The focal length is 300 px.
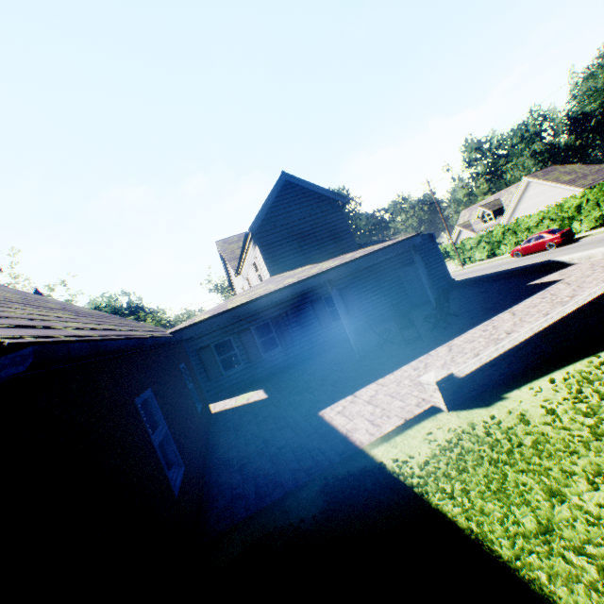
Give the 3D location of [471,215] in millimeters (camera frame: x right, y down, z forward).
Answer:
(28766, -14663, 51281)

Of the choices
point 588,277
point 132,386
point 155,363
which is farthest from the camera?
point 588,277

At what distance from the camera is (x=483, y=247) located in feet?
125

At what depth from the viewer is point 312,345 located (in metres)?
15.5

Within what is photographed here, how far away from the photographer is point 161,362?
7.21 metres

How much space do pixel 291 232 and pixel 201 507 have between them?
12761 mm

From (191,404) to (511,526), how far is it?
7677 millimetres

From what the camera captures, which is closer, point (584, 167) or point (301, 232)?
point (301, 232)

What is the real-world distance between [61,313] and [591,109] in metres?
96.3

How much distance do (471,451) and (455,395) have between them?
1.45m

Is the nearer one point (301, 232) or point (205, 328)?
point (205, 328)

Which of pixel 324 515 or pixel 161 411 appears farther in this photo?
pixel 161 411

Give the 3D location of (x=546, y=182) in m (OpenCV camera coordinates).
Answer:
(29.37, -14.32, 36.22)

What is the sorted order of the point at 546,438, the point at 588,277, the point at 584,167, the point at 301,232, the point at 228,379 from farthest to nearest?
1. the point at 584,167
2. the point at 301,232
3. the point at 228,379
4. the point at 588,277
5. the point at 546,438

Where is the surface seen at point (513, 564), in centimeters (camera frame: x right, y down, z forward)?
(188, 234, 268)

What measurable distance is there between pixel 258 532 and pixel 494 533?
3103 millimetres

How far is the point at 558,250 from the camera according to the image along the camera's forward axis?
24234 millimetres

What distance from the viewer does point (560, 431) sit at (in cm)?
404

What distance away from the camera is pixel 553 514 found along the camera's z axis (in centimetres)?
302

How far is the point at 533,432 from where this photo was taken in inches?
166

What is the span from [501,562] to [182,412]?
6417mm

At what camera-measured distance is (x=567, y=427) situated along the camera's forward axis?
4070 millimetres

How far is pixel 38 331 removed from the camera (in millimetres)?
2734
